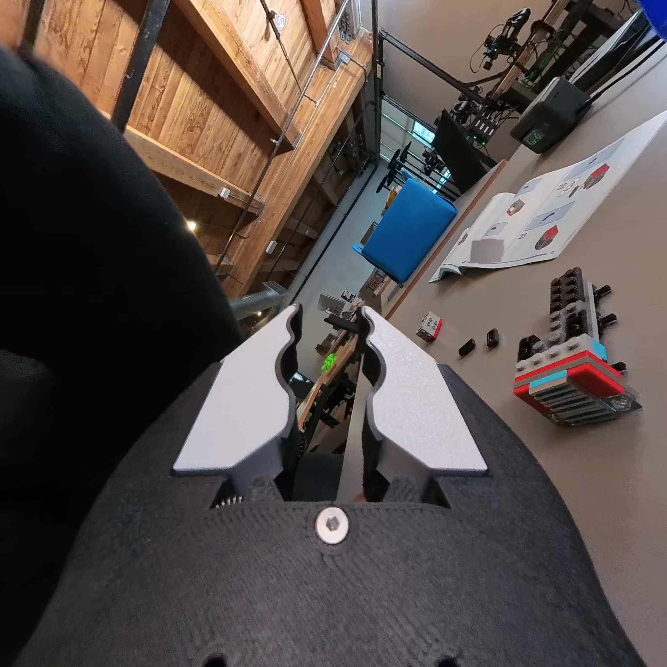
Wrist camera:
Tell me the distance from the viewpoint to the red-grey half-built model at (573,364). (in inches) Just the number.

4.3

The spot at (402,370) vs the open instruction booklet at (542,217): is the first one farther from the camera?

No.

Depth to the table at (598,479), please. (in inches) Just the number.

4.0

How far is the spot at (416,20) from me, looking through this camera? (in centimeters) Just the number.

330.7

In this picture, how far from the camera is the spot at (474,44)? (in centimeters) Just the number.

313.5

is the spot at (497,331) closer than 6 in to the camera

No.

